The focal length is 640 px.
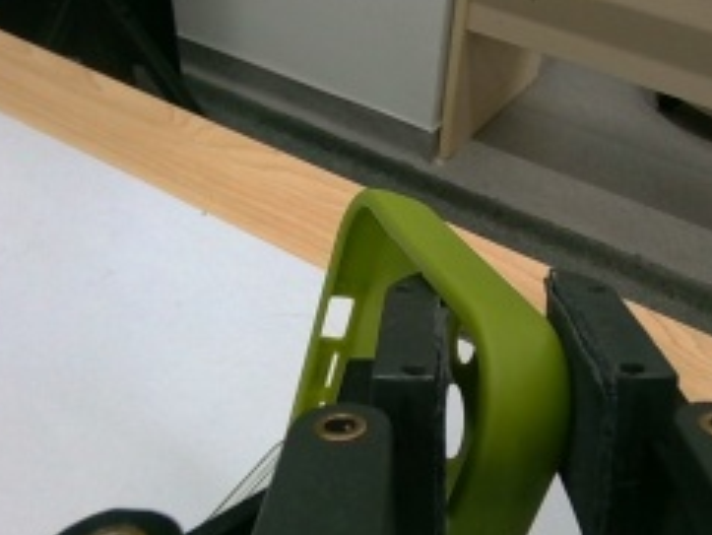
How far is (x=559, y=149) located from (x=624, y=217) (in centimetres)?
29.8

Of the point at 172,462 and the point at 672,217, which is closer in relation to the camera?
the point at 172,462

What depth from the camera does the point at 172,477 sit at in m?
0.240

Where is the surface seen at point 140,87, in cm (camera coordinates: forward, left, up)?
(160.3, 50.0, 42.5)

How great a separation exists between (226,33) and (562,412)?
1811mm

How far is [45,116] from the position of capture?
469 millimetres

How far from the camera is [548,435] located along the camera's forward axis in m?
0.079

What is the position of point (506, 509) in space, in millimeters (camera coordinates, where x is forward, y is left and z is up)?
(82, -20, -32)

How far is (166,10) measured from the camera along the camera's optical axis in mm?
1500

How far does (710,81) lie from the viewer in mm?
1104

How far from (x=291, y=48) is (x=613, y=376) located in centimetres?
167.0

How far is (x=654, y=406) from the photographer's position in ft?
0.224

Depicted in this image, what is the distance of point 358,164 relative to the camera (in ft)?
5.166

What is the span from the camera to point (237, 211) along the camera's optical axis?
15.56 inches

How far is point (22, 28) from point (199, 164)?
1.245 m

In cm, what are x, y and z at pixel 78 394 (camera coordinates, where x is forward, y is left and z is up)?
(26.8, 10.8, -5.1)

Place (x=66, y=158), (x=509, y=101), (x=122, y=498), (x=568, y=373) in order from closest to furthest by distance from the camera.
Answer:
(x=568, y=373) < (x=122, y=498) < (x=66, y=158) < (x=509, y=101)

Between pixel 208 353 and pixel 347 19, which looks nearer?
pixel 208 353

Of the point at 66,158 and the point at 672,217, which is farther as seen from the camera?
the point at 672,217

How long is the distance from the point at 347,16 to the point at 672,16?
706 mm

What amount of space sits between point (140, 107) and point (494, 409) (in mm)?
457

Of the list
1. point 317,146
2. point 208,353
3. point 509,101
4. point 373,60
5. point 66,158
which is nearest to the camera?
point 208,353

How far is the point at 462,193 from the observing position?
1483mm
